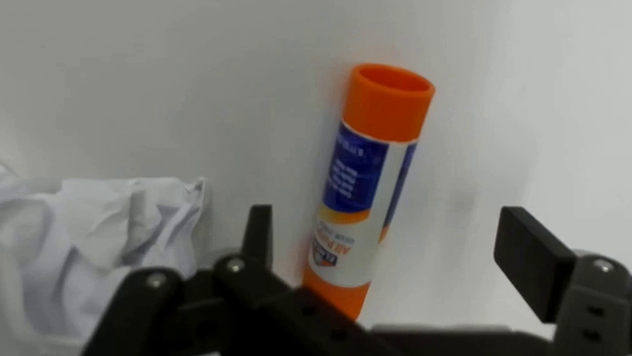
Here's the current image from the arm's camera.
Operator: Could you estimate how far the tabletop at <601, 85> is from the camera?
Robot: Around 171mm.
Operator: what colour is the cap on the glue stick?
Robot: the cap is orange.
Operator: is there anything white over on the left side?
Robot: yes, there is.
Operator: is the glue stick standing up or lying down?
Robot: it's lying down on its side.
